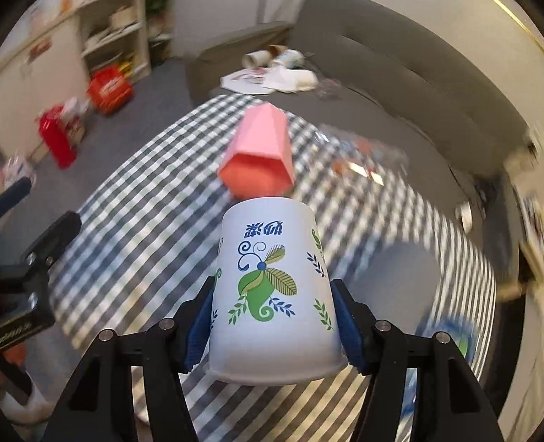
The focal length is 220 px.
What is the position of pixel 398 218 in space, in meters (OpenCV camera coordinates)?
(0.155, -0.004, 0.236)

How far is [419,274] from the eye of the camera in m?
0.134

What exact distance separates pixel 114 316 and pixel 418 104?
1063 mm

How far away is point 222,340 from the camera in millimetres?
76

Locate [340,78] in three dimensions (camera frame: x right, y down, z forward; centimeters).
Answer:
(29.6, -62.5, 77.9)

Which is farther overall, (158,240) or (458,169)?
(458,169)

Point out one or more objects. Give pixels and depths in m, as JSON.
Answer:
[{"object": "checked table", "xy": [140, 213], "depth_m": 0.191}, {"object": "white paper cup", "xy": [272, 292], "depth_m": 0.080}]

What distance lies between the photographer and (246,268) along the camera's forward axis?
0.287 ft

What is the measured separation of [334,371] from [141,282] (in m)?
0.168

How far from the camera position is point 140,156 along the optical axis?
0.221 m

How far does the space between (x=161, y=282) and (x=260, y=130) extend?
0.521 feet

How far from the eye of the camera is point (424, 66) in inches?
21.18

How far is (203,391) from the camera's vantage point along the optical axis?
0.427 ft

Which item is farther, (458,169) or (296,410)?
(458,169)

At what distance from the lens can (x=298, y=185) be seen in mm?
234

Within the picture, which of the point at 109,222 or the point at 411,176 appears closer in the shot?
the point at 109,222

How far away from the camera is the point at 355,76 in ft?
2.421

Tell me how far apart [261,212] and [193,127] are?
0.216m
